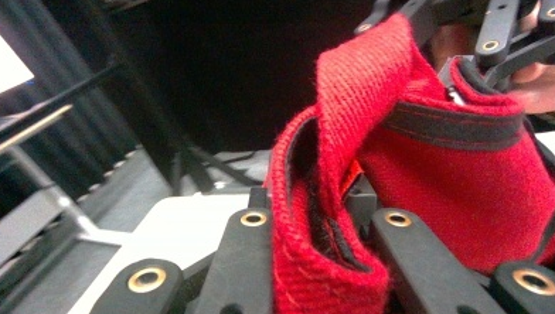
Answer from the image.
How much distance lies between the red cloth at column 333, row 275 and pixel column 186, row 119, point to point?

distance from the red cloth at column 333, row 275 to pixel column 186, row 119 is roughly 5.2 feet

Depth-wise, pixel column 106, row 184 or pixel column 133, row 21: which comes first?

Pixel column 106, row 184 and pixel column 133, row 21 differ in depth, and the closer of them is pixel column 133, row 21.

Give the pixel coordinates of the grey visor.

I'd need a view that shows the grey visor, and this one doesn't.

